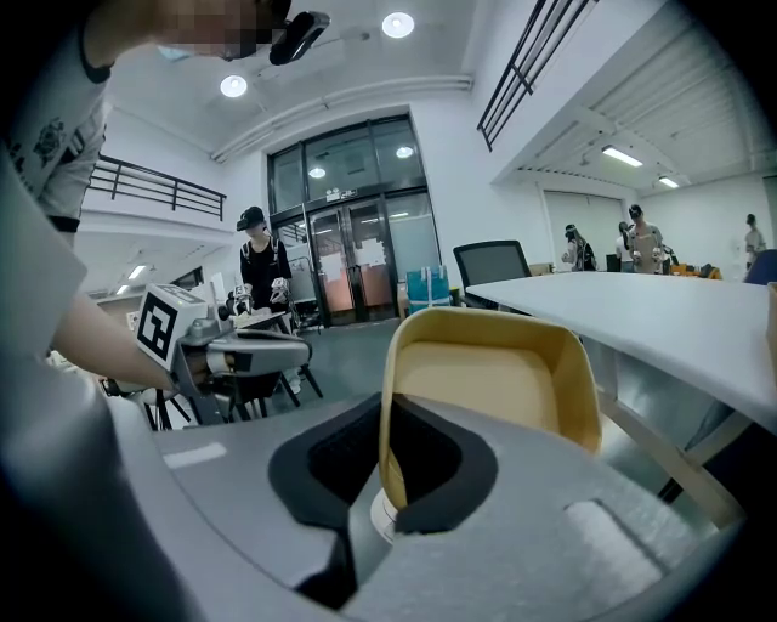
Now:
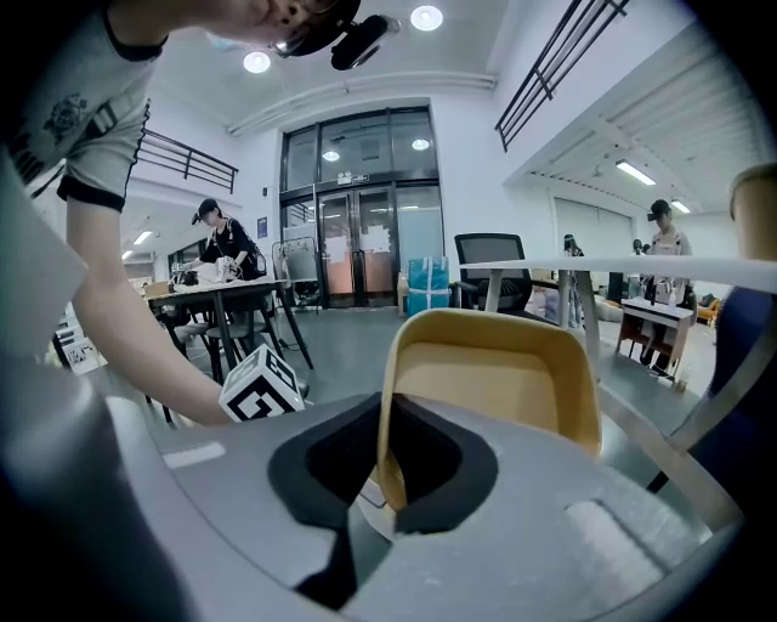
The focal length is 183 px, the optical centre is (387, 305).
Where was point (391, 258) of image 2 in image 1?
[388, 269]
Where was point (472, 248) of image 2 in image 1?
[473, 259]
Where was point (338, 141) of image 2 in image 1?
[322, 157]
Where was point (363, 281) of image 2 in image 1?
[362, 296]
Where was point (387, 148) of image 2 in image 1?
[372, 160]
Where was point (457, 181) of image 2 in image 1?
[445, 186]
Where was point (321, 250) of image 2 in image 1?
[316, 269]
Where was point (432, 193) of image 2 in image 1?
[422, 201]
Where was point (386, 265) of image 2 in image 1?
[383, 277]
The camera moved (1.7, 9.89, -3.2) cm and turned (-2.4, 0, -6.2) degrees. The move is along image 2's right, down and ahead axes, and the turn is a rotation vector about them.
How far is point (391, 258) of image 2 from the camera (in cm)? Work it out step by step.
Match in image 1: (388, 269)
Lens distortion: small
With the camera's turn undone = (388, 269) rotated by (2.4, 0, 6.2) degrees = (392, 261)
Parallax in y = 261 − 258 = 3 px, too small to triangulate
Estimated depth ≈ 348.3 cm
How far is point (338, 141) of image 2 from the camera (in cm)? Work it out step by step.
Match in image 1: (322, 157)
Lens distortion: too large to triangulate
Estimated depth ≈ 316.2 cm
